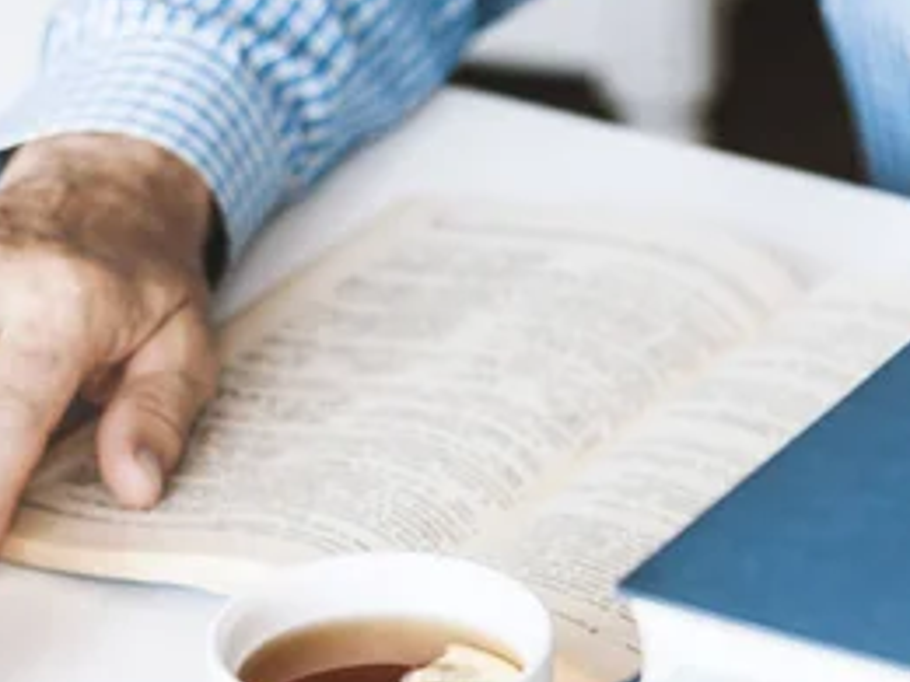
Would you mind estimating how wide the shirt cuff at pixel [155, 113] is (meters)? Just about 0.09m.
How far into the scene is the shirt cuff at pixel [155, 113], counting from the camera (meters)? 1.47m.
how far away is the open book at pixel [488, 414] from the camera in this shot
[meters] The camera is 1.32m from the open book at pixel [488, 414].
